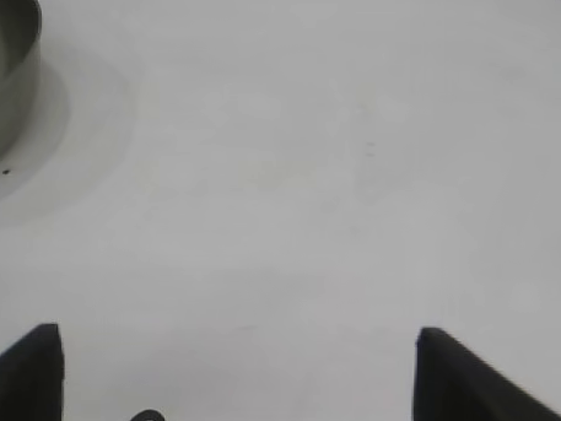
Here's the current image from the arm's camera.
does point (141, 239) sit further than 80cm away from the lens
No
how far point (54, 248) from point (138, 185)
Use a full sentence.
The estimated distance from point (138, 185) to point (54, 248) is 7.1cm.
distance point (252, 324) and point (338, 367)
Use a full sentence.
A straight line from point (252, 324) to point (338, 367) would be 5.3cm long.
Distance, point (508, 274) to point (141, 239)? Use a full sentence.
The real-world distance between point (508, 274) and point (141, 239) is approximately 22.7cm.
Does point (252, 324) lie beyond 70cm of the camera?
No
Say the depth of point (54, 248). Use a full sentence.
Point (54, 248) has a depth from the camera of 38.8cm.
